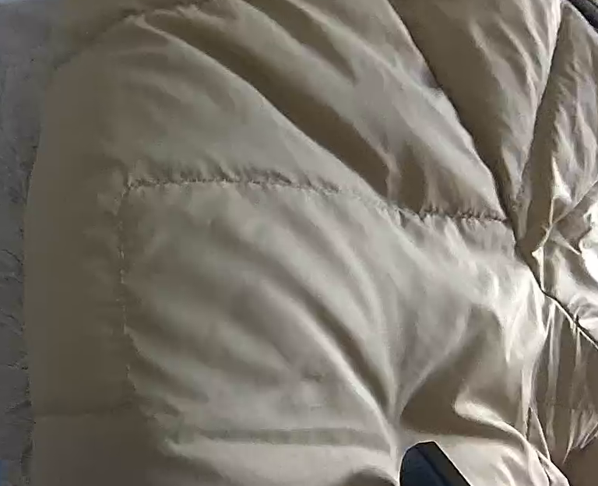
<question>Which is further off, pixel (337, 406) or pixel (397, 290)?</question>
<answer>I'd go with pixel (397, 290).</answer>
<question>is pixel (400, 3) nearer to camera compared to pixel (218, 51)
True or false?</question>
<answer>false</answer>
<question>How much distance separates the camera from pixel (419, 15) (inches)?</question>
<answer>Depth: 6.8 inches.</answer>
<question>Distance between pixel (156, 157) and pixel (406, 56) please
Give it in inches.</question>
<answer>Just about 4.0 inches.</answer>
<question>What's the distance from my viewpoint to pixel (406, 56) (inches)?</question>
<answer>Looks like 6.6 inches.</answer>
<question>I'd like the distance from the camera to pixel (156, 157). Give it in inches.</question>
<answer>I'd estimate 4.9 inches.</answer>
